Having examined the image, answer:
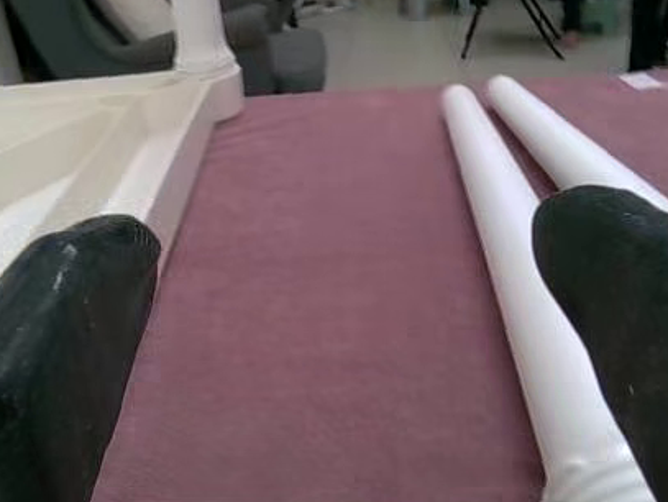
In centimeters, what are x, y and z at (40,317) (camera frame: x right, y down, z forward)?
(-3.0, 0.7, 6.7)

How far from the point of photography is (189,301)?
1.004 ft

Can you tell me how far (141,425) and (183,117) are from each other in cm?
30.7

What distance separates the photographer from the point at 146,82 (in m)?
0.487

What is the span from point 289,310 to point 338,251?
0.179 ft

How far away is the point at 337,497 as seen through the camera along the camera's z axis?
0.674 feet

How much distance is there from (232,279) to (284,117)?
0.257 meters

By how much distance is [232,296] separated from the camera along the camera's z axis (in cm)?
30.8

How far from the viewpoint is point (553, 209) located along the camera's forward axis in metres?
0.102

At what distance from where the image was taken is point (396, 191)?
1.306 feet

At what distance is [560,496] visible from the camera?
0.546ft

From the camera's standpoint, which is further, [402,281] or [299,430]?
[402,281]

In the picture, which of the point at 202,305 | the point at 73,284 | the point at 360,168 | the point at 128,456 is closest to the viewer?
the point at 73,284

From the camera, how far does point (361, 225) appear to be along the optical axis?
361mm

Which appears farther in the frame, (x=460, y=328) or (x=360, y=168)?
(x=360, y=168)

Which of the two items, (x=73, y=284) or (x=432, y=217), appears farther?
(x=432, y=217)

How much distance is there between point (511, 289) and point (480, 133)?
174mm

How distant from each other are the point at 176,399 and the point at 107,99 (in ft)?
1.010

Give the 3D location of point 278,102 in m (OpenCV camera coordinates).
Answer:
(-0.050, -0.134, 0.587)

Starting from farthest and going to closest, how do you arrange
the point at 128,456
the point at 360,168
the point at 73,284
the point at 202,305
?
the point at 360,168 > the point at 202,305 > the point at 128,456 > the point at 73,284

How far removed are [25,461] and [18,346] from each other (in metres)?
0.011

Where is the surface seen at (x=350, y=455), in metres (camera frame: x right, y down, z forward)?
(0.005, 0.065, 0.220)

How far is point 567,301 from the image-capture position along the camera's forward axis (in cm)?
10.0
